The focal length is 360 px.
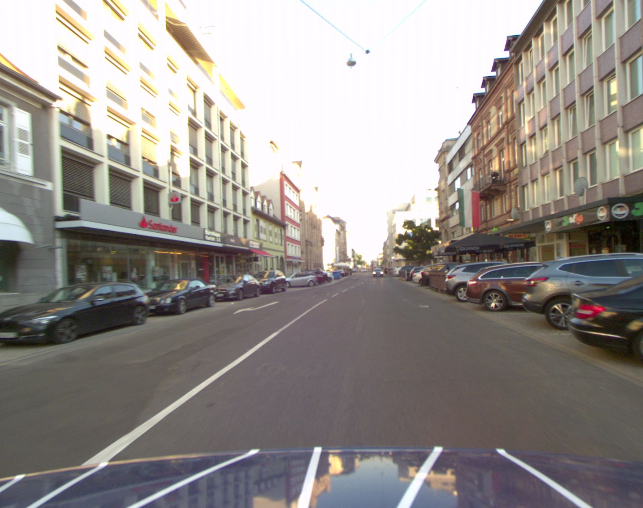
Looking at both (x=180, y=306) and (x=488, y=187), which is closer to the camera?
(x=180, y=306)

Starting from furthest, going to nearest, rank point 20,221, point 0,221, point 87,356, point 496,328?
point 20,221 → point 0,221 → point 496,328 → point 87,356

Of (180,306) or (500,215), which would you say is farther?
(500,215)

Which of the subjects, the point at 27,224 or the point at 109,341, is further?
the point at 27,224

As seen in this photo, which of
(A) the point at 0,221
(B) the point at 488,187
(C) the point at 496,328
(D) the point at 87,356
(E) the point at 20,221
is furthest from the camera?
(B) the point at 488,187

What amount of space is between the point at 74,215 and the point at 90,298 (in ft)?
23.4

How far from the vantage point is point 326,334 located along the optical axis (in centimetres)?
899

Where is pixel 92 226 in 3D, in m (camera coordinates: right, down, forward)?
(-9.16, -1.07, 14.19)

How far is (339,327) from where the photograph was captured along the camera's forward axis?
9888 millimetres

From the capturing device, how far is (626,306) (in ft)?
16.7

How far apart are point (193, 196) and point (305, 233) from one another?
42.5 meters

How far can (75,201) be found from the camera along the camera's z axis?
1537cm

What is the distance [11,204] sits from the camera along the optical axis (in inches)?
476

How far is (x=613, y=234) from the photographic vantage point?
54.1ft

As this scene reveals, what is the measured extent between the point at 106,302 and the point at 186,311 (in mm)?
4355

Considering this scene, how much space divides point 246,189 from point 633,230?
29833 millimetres

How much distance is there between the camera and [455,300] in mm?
16113

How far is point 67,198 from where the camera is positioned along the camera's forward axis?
14.9 metres

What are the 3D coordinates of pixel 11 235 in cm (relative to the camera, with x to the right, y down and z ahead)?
(-933, -54, 1064)

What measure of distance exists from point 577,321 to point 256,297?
60.2 ft

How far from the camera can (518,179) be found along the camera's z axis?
2711 centimetres

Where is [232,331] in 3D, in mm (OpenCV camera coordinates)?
(-2535, 2205, 9941)

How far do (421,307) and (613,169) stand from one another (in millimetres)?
10977
